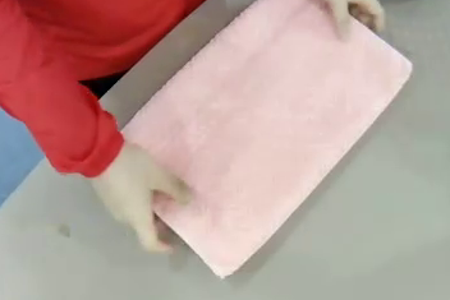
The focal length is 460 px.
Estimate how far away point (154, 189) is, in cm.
54.5
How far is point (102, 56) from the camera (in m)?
0.668
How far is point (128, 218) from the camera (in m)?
0.541
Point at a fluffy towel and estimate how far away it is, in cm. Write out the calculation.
Position in the image: (265, 110)
Endpoints: (198, 53), (323, 178)
Size in the image = sqrt((323 - 198)^2 + (178 - 53)^2) = 177 px
Physical size: about 24.5 cm
Depth = focal length * physical size / size in the image = 460 * 24.5 / 177 = 63.7 cm
